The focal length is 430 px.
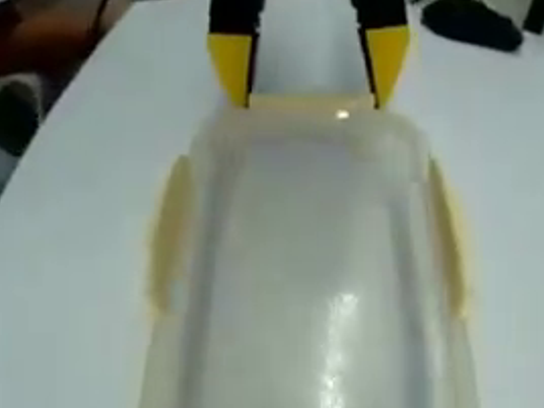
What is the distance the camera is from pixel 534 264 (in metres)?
0.204

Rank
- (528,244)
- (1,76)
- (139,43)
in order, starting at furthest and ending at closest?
(1,76) → (139,43) → (528,244)

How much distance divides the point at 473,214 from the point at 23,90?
2.045 feet

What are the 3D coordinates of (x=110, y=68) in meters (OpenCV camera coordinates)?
(-0.138, -0.126, 0.346)

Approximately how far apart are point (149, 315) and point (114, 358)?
0.026m

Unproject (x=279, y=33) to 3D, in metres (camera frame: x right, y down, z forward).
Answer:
(0.004, -0.153, 0.362)

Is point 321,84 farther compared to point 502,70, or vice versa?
point 502,70

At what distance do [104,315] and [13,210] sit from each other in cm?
11.6

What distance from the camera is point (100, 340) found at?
0.613 ft

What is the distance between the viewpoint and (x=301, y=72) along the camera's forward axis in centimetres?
31.7

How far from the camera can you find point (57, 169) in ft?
0.875

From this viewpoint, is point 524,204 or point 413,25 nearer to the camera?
point 524,204

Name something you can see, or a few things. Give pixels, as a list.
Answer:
- clear plastic container (313, 315)

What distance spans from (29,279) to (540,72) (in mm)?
442

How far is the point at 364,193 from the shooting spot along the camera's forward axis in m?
0.178

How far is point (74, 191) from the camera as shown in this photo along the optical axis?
0.824ft

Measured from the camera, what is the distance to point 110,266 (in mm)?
213

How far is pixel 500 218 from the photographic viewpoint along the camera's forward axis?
225 millimetres
